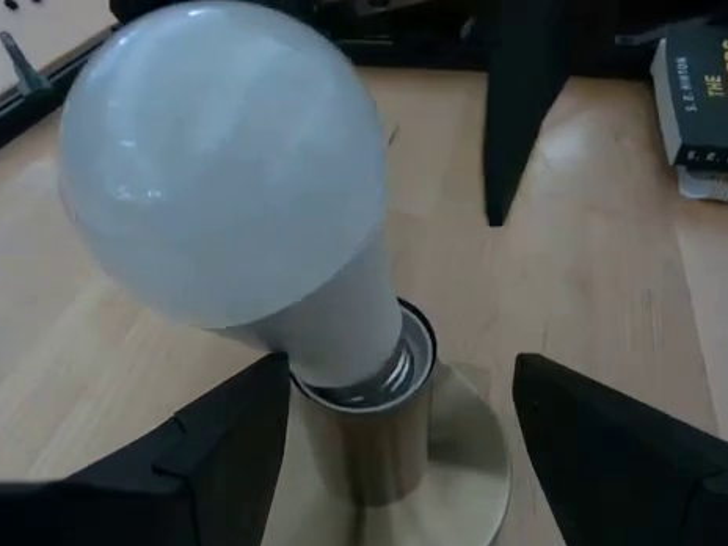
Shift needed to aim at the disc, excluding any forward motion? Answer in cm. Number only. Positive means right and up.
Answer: (+1.8, -8.4)
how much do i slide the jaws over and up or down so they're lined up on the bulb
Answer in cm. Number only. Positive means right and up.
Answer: (-2.9, +5.0)
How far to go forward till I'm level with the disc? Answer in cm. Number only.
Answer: 4.0
